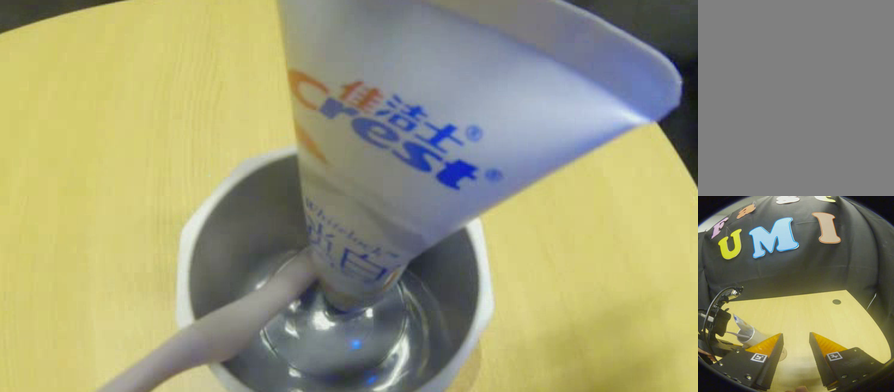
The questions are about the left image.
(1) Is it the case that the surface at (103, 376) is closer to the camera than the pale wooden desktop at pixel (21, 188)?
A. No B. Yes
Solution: B.
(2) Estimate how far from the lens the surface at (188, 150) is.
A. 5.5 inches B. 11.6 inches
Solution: B.
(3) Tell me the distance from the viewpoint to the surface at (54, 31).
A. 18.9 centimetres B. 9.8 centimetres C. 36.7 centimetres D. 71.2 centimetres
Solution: C.
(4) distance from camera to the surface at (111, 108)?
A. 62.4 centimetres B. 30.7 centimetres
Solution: B.
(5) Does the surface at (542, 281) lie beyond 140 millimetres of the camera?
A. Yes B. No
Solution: A.
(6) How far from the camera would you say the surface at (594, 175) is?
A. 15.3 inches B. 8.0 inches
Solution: A.
